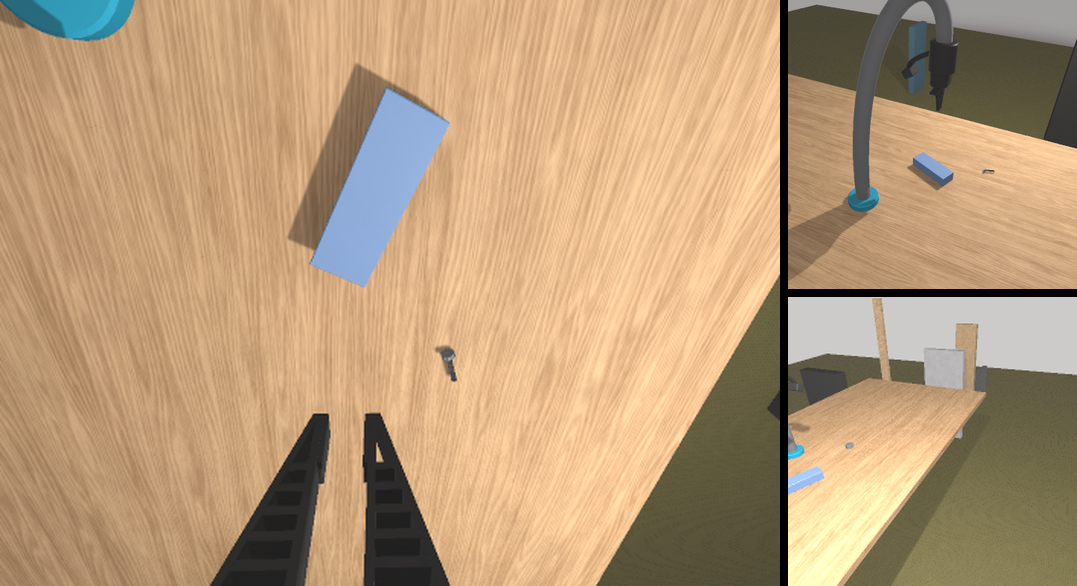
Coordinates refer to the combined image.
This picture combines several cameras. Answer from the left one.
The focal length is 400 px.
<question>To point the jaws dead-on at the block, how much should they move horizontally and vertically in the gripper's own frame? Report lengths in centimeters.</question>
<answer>0.9 centimeters to the right and 1.7 centimeters up</answer>
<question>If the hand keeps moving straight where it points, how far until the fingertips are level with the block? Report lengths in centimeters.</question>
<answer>21.4 centimeters</answer>
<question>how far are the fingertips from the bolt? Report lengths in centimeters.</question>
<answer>29.0 centimeters</answer>
